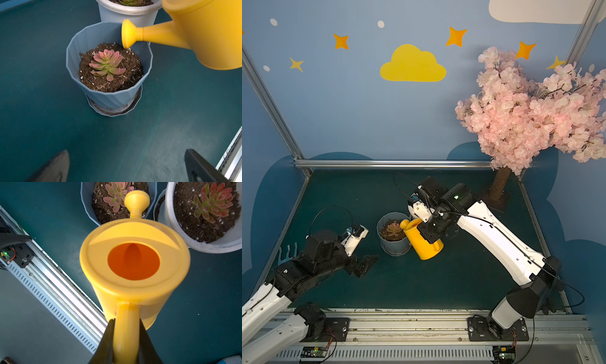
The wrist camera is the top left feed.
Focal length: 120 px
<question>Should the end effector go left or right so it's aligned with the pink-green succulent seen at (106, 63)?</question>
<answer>left</answer>
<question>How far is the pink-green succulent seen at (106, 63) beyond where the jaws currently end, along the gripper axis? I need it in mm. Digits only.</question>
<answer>140</answer>
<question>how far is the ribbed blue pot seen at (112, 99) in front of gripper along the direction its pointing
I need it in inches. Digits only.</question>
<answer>3.5</answer>
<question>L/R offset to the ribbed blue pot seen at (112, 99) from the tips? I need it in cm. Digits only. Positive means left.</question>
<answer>+2.3</answer>
